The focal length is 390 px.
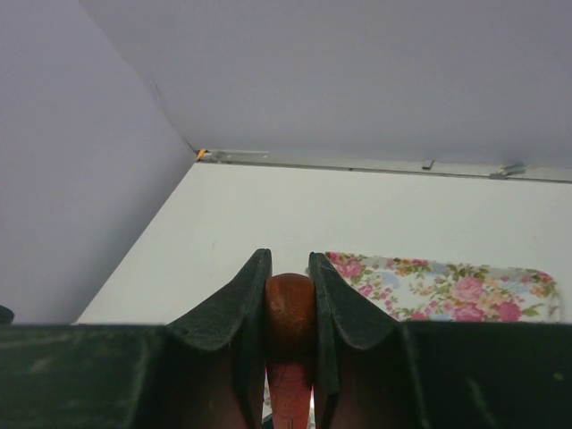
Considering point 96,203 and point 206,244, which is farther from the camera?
point 96,203

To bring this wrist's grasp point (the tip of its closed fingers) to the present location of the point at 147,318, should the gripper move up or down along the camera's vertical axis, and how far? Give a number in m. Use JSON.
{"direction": "down", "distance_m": 0.147}

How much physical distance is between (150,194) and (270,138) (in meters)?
0.292

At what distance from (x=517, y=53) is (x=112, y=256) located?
0.751m

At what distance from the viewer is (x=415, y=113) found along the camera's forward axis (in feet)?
1.822

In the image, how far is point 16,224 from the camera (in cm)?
63.3

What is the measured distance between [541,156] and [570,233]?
130mm

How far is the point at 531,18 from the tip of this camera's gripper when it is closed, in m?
0.411

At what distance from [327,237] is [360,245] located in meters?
0.056

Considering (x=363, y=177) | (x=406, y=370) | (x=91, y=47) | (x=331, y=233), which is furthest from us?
(x=91, y=47)

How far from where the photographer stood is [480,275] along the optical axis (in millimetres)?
445

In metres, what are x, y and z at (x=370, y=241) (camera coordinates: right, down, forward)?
(0.120, 0.039, 0.545)

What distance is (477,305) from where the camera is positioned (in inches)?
16.83

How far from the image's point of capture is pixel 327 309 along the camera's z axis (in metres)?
0.089

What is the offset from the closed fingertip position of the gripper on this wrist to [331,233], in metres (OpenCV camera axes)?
(0.067, 0.011, 0.434)

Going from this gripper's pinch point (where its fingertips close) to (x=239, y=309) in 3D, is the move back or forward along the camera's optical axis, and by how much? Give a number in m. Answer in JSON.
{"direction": "back", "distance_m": 0.061}

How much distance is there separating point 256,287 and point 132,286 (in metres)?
0.644

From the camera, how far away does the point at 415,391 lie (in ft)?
0.098

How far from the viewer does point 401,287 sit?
1.569 feet

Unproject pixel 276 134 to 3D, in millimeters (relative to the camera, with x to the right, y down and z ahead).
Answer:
(-17, -153, 742)

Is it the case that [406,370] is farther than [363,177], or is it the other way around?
[363,177]

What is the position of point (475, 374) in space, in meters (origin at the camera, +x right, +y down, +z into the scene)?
(0.015, 0.013, 0.030)

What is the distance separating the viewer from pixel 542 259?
0.433m

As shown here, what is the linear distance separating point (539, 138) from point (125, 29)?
0.679 m

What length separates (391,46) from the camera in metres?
0.486

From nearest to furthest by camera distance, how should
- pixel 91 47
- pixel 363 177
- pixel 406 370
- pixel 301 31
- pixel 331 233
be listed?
pixel 406 370, pixel 301 31, pixel 331 233, pixel 363 177, pixel 91 47
